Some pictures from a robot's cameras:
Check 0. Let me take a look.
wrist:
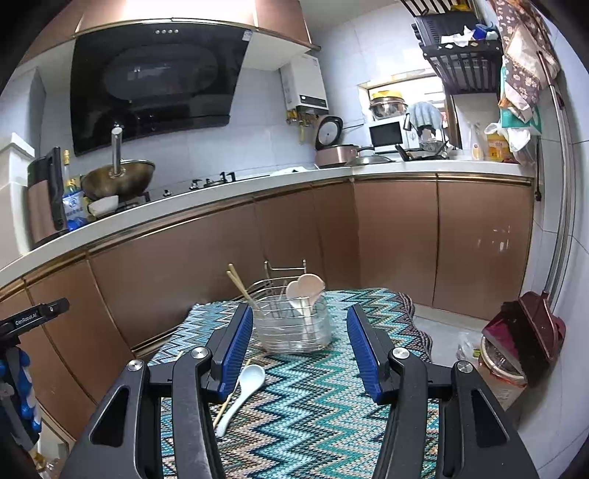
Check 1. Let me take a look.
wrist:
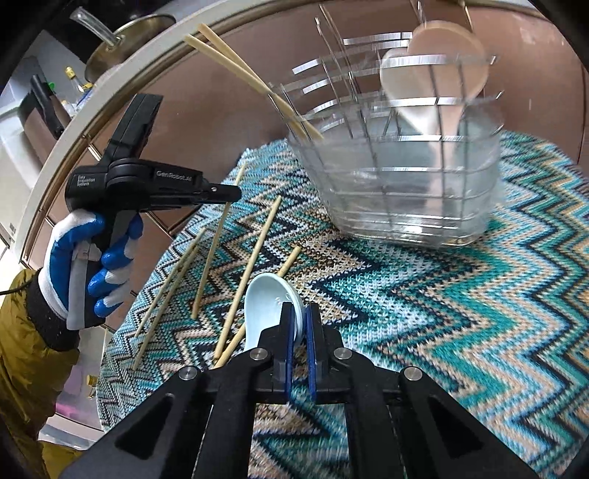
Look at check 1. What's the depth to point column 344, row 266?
The z-distance from the camera to point column 344, row 266 is 18 cm.
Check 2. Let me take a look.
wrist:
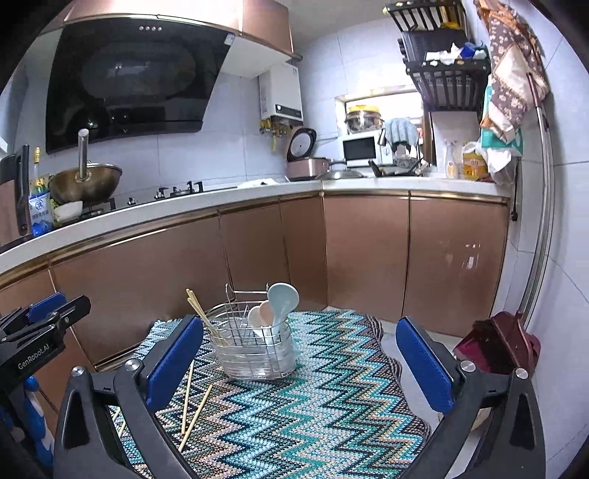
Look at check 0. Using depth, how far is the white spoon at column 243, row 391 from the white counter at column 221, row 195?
As the crow flies, the white spoon at column 243, row 391 to the white counter at column 221, row 195 is 55 cm.
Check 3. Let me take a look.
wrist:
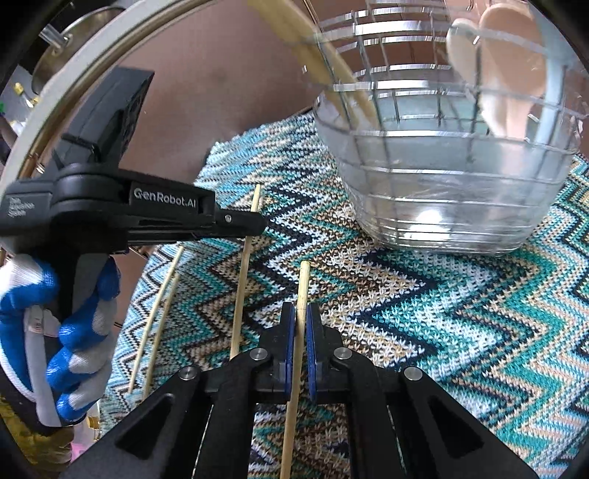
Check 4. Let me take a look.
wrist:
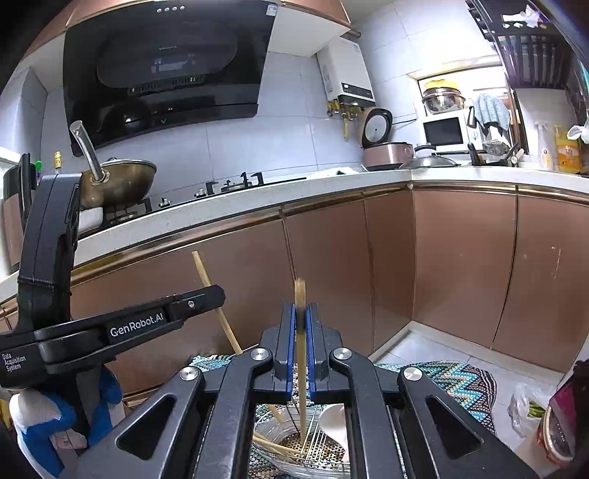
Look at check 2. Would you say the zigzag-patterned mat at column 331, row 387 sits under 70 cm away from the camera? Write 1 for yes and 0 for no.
1
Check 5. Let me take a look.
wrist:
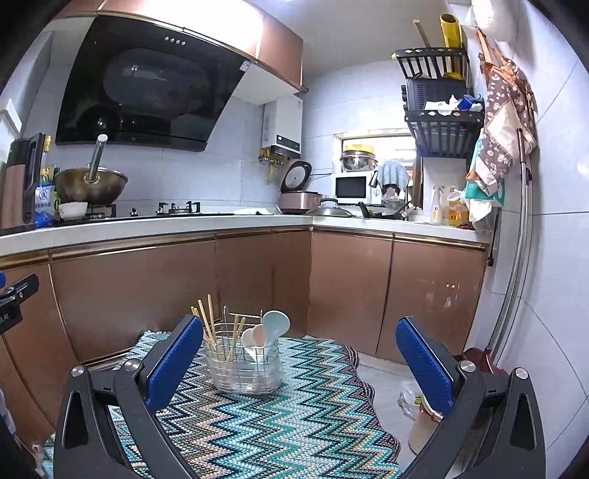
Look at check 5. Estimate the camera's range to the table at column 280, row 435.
The estimated depth of the table at column 280, row 435 from the camera is 29 cm.
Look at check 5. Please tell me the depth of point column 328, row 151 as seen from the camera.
The distance between the lens and point column 328, row 151 is 172 cm.
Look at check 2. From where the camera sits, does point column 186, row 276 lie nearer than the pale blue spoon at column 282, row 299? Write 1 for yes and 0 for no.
0
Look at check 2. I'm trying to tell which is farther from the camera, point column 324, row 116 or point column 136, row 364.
Between point column 324, row 116 and point column 136, row 364, the one lying at greater depth is point column 324, row 116.
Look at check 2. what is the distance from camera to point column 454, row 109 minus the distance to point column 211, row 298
The difference in camera distance, point column 454, row 109 minus point column 211, row 298, is 24 cm.
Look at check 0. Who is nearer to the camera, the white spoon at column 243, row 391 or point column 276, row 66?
Of the white spoon at column 243, row 391 and point column 276, row 66, the lower depth value goes to the white spoon at column 243, row 391.
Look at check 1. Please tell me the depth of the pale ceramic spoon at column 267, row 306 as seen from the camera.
In camera coordinates, the pale ceramic spoon at column 267, row 306 has a depth of 14 cm.
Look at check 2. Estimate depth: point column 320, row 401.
The z-distance from the camera to point column 320, row 401 is 32 cm.
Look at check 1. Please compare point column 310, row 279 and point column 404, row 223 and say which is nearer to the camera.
In the comparison between point column 310, row 279 and point column 404, row 223, the closer to the camera is point column 404, row 223.
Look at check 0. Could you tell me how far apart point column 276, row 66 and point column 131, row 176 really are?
The distance of point column 276, row 66 from point column 131, row 176 is about 131 cm.
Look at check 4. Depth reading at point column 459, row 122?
The distance from the camera to point column 459, row 122 is 88 cm.
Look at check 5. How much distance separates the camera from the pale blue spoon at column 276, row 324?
The depth of the pale blue spoon at column 276, row 324 is 39 cm.
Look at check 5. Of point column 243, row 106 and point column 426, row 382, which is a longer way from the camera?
Of point column 243, row 106 and point column 426, row 382, the one farther from the camera is point column 243, row 106.
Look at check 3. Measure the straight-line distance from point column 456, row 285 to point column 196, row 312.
Measured point to point, point column 456, row 285 and point column 196, row 312 are 21 cm apart.
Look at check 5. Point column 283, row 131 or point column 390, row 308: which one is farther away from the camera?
Depth comparison of point column 283, row 131 and point column 390, row 308: the farther is point column 283, row 131.
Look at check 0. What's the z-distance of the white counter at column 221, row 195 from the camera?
The depth of the white counter at column 221, row 195 is 66 cm.
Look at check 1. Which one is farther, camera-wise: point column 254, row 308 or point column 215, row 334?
Of point column 254, row 308 and point column 215, row 334, the one farther from the camera is point column 215, row 334.
